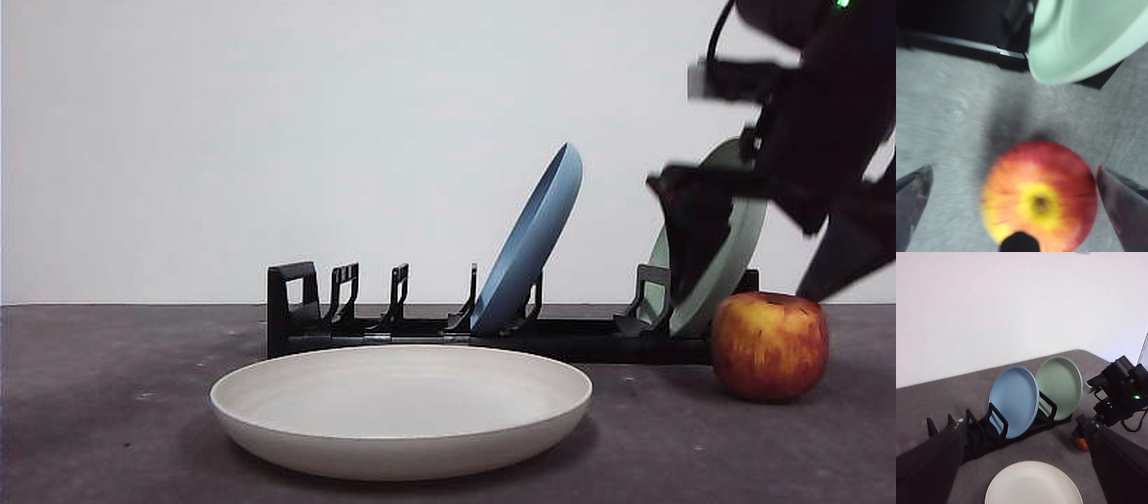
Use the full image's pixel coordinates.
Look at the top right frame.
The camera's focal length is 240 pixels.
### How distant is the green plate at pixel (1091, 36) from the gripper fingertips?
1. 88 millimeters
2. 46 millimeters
1.

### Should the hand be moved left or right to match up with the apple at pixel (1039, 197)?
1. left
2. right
2.

